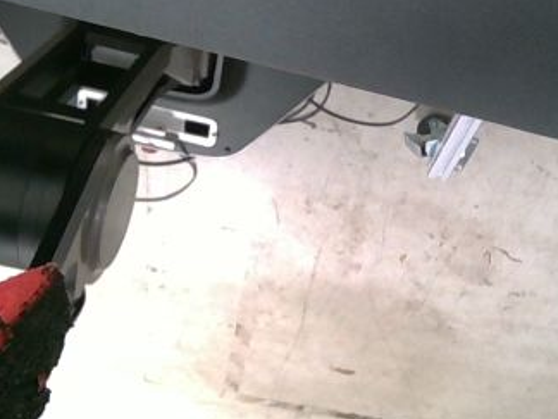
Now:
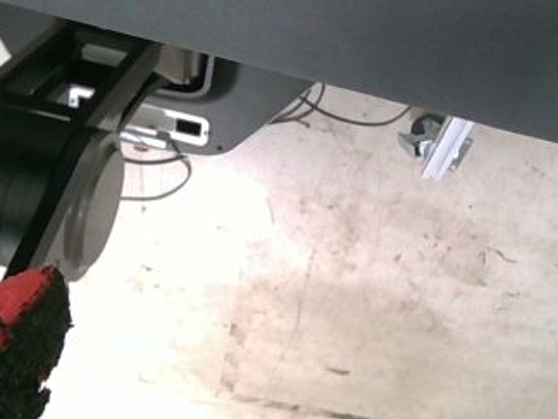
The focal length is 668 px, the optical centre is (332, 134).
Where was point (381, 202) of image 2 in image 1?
[387, 202]
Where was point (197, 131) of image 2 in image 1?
[205, 133]
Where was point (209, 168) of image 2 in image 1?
[215, 168]
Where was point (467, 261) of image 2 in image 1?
[472, 260]
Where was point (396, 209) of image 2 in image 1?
[402, 209]
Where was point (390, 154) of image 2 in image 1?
[395, 154]
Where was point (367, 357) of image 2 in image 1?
[372, 357]
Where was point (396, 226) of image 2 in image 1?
[402, 226]
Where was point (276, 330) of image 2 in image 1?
[281, 330]
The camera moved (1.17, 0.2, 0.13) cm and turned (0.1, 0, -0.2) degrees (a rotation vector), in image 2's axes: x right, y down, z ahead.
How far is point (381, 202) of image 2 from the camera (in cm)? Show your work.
In image 1: (387, 202)
Lens distortion: small
Without the rotation = (387, 202) rotated by (-0.1, 0, 0.2) degrees = (387, 203)
Parallax in x = 387 - 381 = 6 px, too small to triangulate
Depth by eye ≈ 151.2 cm
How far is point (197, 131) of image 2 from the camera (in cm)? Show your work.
In image 1: (205, 133)
Lens distortion: small
Without the rotation = (205, 133) rotated by (-0.1, 0, 0.2) degrees = (205, 134)
Parallax in x = 205 - 197 = 8 px, too small to triangulate
Depth by eye ≈ 100.8 cm
